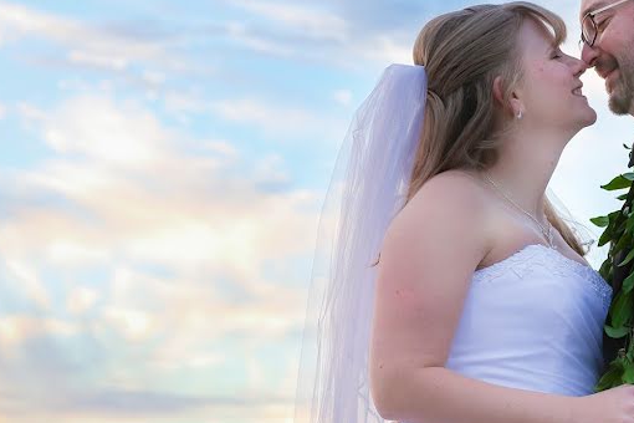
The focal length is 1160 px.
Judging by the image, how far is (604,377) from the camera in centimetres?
415

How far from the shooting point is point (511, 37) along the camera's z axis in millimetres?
4938

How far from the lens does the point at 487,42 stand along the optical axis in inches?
193

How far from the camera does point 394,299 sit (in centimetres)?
427

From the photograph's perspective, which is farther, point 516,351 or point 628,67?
point 628,67

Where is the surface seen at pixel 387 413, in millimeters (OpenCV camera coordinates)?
(264, 756, 4335)

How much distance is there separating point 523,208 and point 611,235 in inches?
17.9

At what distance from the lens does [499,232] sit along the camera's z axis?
177 inches

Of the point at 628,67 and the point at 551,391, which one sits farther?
the point at 628,67

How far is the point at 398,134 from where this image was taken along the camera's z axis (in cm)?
497

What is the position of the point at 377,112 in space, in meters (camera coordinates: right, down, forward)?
(0.26, -0.43, 4.99)

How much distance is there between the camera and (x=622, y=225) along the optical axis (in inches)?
174

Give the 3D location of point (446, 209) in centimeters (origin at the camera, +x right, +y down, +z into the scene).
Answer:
(50, -1, 444)

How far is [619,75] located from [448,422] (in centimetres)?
193

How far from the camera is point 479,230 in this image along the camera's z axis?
444 cm

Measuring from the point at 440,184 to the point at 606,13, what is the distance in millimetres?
1349

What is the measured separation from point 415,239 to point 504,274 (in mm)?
380

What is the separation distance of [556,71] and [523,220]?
694 millimetres

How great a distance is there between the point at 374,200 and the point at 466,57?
0.73 metres

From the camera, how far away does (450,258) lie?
4327 millimetres
